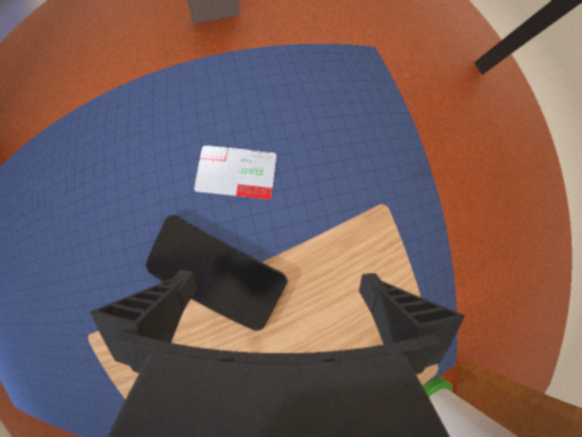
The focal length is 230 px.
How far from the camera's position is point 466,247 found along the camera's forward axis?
3.402ft

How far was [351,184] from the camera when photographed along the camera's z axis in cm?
25.9

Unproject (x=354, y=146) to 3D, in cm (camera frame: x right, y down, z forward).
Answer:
(7.9, -9.0, 26.5)

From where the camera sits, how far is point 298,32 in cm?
101.6

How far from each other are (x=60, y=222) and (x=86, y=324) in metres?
0.145

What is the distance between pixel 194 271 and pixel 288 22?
148.9 cm

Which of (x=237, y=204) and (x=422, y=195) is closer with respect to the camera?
(x=237, y=204)

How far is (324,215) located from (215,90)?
0.686 ft

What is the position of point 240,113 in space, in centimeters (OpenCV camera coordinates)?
(-6.1, -12.7, 24.8)

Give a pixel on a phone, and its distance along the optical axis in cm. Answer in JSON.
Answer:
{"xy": [217, 273], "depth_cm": 22.0}

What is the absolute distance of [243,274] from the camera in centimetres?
22.4

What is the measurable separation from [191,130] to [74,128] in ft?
0.704

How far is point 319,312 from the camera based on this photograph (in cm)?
23.9

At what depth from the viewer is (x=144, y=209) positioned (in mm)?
222

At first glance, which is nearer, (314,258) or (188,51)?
(314,258)

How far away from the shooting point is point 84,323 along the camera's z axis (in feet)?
0.627

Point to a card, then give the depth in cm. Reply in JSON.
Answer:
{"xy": [235, 172], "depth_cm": 24.0}

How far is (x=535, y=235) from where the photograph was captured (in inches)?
48.20
